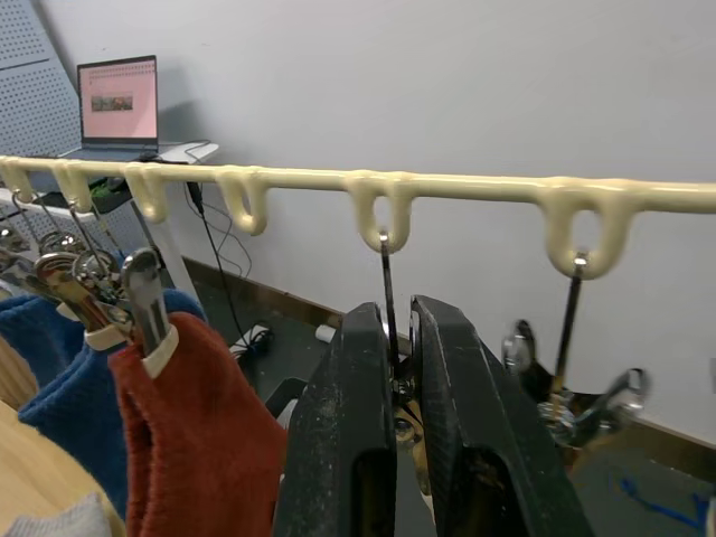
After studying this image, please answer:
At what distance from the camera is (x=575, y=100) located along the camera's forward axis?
0.724 metres

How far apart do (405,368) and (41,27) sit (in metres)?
1.707

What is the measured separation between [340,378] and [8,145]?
1.652m

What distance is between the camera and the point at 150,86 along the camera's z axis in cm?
109.5

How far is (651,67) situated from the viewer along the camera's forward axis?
0.653 m

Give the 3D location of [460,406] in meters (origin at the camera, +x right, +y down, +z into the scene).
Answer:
(0.015, 0.021, 0.064)

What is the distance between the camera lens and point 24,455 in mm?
374

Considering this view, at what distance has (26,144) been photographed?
1.325 metres

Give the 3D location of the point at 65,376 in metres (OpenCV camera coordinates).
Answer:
(-0.112, 0.043, 0.165)

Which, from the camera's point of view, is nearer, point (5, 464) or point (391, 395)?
point (391, 395)

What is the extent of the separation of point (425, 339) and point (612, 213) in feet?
0.159

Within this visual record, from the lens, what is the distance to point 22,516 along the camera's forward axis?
12.71 inches

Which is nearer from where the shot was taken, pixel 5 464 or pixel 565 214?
pixel 565 214

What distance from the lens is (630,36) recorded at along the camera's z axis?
647 millimetres

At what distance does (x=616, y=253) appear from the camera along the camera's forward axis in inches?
3.86

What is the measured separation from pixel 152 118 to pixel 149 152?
0.302ft

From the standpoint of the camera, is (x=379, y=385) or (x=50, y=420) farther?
(x=50, y=420)
